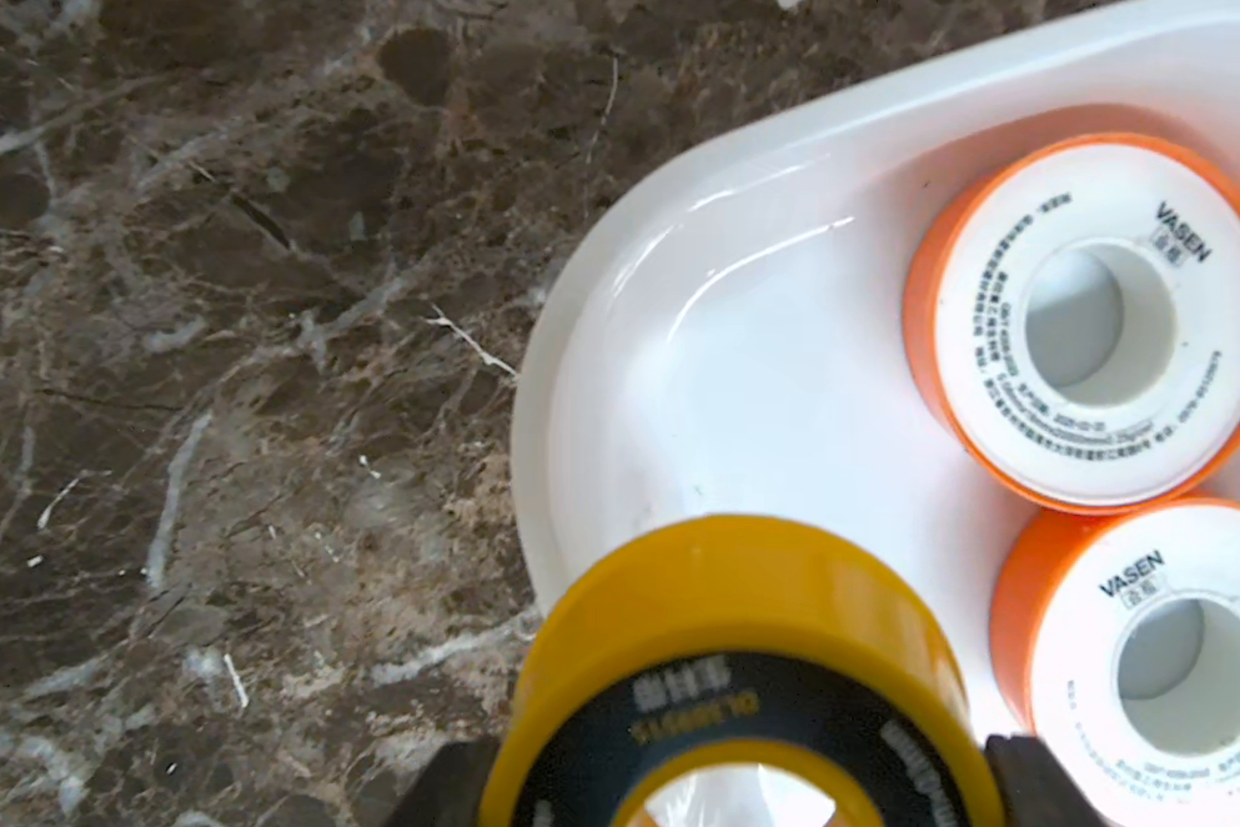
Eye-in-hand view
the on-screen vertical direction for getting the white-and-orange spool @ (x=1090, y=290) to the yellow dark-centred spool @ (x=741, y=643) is down
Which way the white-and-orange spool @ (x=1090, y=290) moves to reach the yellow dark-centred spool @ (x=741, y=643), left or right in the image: left.
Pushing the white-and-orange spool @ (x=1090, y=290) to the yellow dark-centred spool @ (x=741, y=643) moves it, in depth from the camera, closer
